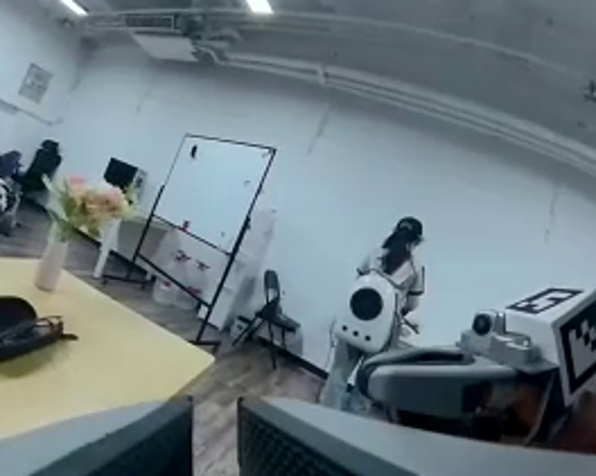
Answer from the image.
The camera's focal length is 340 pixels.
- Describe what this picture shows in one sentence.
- A tilted, wide-angle view of a room shows a yellow table with a vase of flowers, a whiteboard on a stand, a folding chair, a person in a dark cap near the wall, and robotic equipment with a black-and-white marker in the foreground.
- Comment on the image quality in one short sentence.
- The image is slightly blurry and low in resolution, with wide-angle distortion.
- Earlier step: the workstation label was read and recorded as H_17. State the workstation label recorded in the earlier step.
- H_17
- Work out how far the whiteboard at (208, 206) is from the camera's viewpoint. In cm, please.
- Close to 289 centimetres.
